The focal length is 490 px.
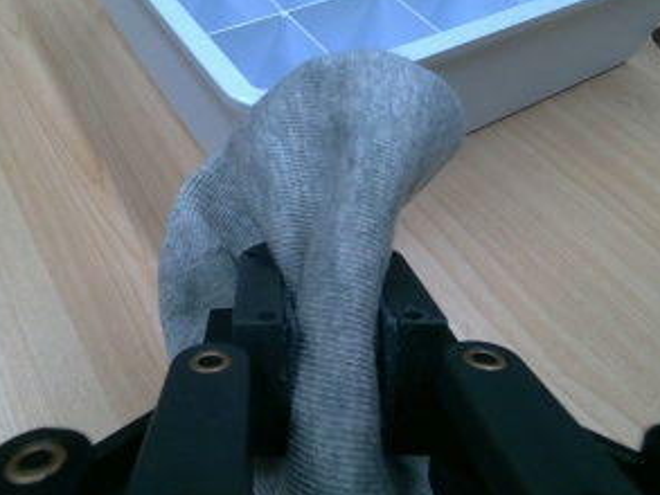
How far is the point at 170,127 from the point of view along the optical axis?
0.261 metres

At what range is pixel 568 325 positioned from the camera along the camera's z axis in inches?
8.88

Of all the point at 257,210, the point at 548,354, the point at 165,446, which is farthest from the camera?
the point at 548,354

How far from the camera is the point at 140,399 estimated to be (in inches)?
7.06

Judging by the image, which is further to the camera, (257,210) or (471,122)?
(471,122)

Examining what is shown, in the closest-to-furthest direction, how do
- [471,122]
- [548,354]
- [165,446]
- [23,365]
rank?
[165,446] < [23,365] < [548,354] < [471,122]

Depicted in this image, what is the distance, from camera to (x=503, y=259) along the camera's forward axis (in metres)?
0.241

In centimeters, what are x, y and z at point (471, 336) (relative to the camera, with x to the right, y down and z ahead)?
(5.9, 3.8, 21.5)

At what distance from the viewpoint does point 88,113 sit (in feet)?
0.849

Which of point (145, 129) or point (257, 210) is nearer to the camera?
point (257, 210)

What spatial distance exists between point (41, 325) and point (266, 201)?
14.8 cm

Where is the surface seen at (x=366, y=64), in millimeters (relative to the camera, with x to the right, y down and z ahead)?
(7, -35, 94)

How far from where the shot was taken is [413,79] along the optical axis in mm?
94

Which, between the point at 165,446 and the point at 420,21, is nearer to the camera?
the point at 165,446

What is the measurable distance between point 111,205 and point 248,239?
0.146 meters

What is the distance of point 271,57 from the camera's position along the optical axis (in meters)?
0.251

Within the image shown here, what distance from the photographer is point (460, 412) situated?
6.6 cm

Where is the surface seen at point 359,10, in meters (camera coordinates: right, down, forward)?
(0.015, -0.124, 0.258)

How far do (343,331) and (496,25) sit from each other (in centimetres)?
17.5

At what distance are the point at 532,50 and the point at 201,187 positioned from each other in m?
0.202

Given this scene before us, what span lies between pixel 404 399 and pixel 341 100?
2.15 inches

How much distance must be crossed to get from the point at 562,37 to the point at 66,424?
286 mm

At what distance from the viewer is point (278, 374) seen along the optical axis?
0.247ft
